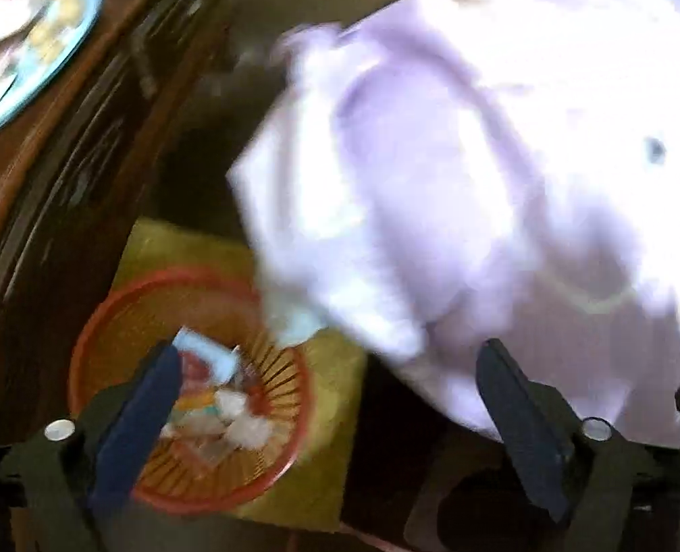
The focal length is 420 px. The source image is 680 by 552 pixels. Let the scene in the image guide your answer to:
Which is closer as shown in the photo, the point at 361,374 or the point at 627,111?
the point at 627,111

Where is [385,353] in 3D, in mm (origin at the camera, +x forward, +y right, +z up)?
(237, 26, -45)

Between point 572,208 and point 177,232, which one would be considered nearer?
point 572,208

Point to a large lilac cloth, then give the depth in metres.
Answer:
[531, 191], 0.200 metres

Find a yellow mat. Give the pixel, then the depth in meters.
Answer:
(322, 461), 0.485 meters

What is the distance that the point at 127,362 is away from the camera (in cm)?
39.2

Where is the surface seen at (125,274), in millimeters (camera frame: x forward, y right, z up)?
(510, -289, -4)

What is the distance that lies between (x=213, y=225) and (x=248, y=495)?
53.8cm

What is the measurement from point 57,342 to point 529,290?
0.479 metres

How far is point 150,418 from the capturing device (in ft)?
0.295

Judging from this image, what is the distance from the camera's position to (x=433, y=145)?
0.206 m

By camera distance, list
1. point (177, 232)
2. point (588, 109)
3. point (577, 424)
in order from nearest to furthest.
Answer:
point (577, 424)
point (588, 109)
point (177, 232)

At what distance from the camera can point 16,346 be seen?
12.62 inches

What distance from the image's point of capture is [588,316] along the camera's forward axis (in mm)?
191

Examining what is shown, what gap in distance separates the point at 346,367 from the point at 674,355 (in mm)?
395

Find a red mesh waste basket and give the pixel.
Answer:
(105, 347)

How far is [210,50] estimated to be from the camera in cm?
63.5

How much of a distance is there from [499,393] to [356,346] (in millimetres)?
443

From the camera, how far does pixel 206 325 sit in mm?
434

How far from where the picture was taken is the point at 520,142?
0.681 ft
